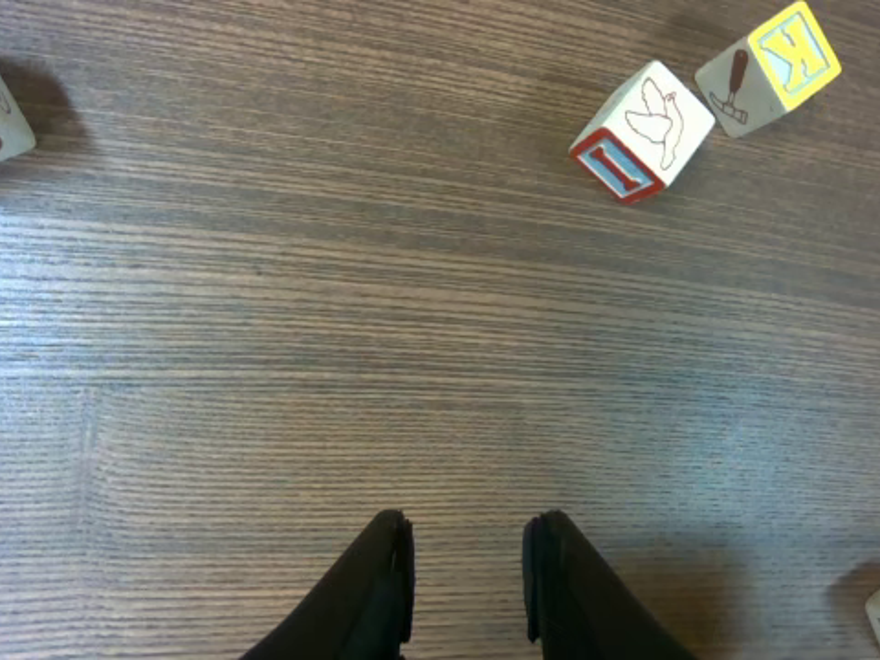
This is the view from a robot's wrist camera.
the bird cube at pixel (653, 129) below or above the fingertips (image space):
Above
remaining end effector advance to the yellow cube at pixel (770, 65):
6 inches
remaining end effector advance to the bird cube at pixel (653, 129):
5 inches
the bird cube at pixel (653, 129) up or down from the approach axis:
Up
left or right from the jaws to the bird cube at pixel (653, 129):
Right
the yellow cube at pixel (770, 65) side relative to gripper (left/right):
Right
